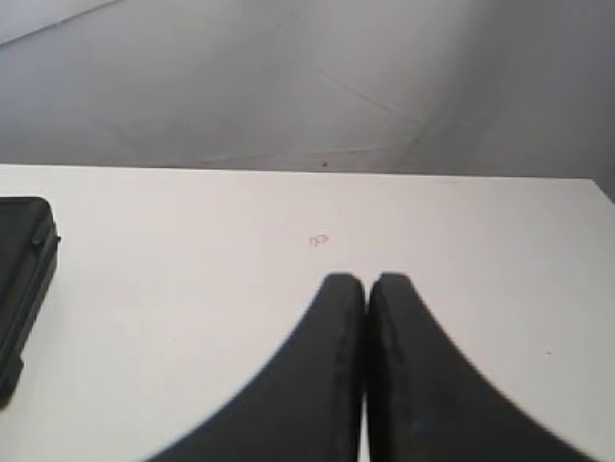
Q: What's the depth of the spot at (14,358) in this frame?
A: 43.0 cm or so.
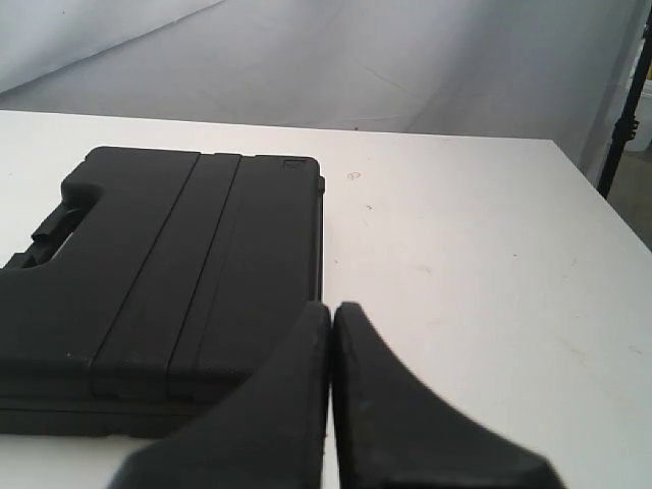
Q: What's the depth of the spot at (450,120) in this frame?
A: 97.6 cm or so.
